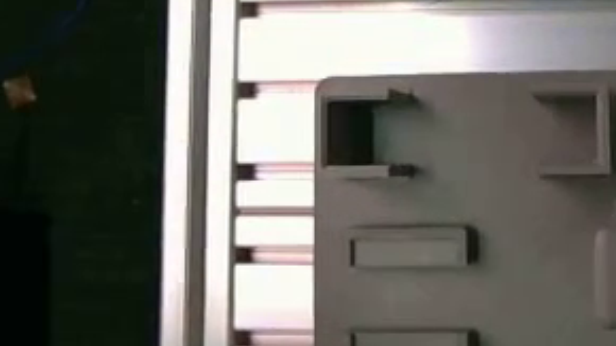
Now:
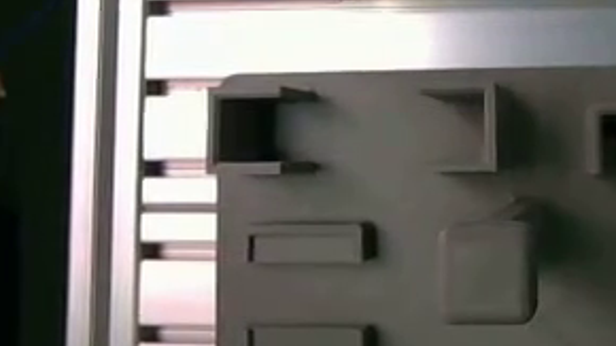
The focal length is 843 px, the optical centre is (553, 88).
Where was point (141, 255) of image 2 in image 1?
[235, 259]
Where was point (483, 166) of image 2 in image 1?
[596, 169]
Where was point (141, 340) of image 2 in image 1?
[236, 345]
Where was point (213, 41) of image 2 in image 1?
[305, 43]
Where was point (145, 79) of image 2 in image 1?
[238, 82]
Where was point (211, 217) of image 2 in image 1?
[307, 221]
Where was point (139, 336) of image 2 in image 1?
[234, 341]
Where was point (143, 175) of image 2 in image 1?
[237, 178]
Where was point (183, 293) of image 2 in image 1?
[277, 298]
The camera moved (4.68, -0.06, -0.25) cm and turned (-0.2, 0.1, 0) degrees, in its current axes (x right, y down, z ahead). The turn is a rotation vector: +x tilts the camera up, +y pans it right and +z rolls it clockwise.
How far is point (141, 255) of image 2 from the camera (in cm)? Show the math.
In image 1: (235, 259)
Lens distortion: small
Corrected for the turn = (235, 259) rotated by (0.2, -0.1, 0) degrees = (234, 256)
Shift in x = 234 − 141 = 93 px
Pixels from centre = 234 − 553 = -319 px
Depth = (focal length × move right − pixels from centre × move ahead) / shift = (843 × 4.68 − (-319) × (-0.25)) / 93 = (3945.24 − 79.75) / 93 = 3865.49 / 93 = 41.6 cm
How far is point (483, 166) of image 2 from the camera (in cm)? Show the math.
In image 1: (596, 169)
Lens distortion: small
Corrected for the turn = (596, 169) rotated by (0.2, -0.1, 0) degrees = (595, 166)
Shift in x = 595 − 483 = 112 px
Pixels from centre = 595 − 553 = 42 px
Depth = (focal length × move right − pixels from centre × move ahead) / shift = (843 × 4.68 − 42 × (-0.25)) / 112 = (3945.24 − (-10.5)) / 112 = 3955.74 / 112 = 35.3 cm
